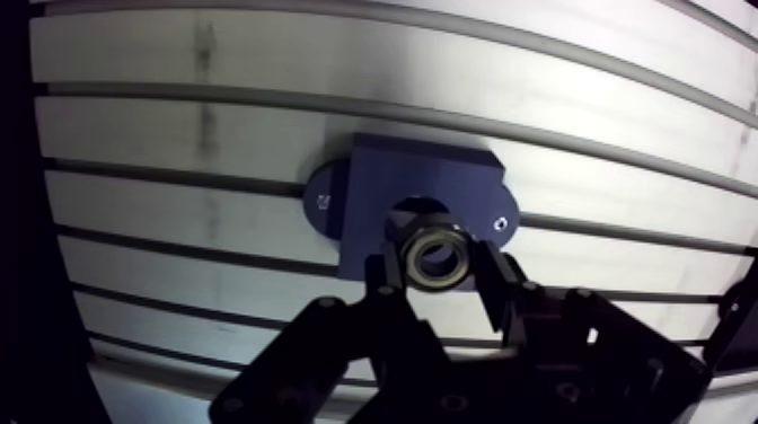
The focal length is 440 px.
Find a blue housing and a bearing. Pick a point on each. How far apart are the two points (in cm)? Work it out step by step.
Blue housing: pixel (372, 192), depth ≈ 20.8 cm
Bearing: pixel (438, 258), depth ≈ 18.7 cm
Difference in the image plane ≈ 4.1 cm
Depth difference = 20.8 - 18.7 = 2.1 cm
Distance = sqrt(difference in the image plane^2 + depth difference^2) = sqrt(4.1^2 + 2.1^2) = 4.6 cm
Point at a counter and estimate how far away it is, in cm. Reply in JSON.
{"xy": [169, 135], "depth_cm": 22.0}
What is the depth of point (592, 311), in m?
0.120
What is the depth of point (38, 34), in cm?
18.8
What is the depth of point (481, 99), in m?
0.210
